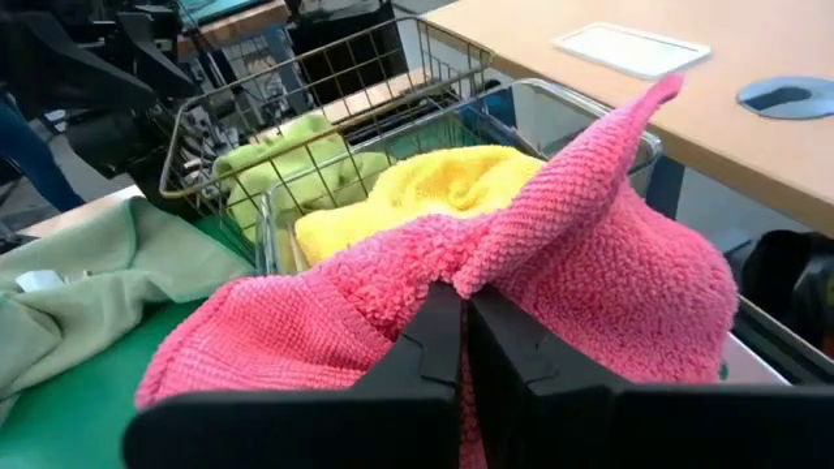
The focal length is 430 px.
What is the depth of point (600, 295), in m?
0.10
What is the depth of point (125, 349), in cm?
38.2
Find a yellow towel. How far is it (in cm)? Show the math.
Pixel: (461, 183)
Opposite edges: (296, 231), (537, 158)
Span in the image = sqrt((537 - 296)^2 + (231 - 158)^2) = 252 px
Actual span: about 17.1 cm
Distance = focal length * actual span / span in the image = 430 * 17.1 / 252 = 29.2 cm
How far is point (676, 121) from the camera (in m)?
0.39
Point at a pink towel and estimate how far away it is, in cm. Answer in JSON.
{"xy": [613, 272], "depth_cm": 10.3}
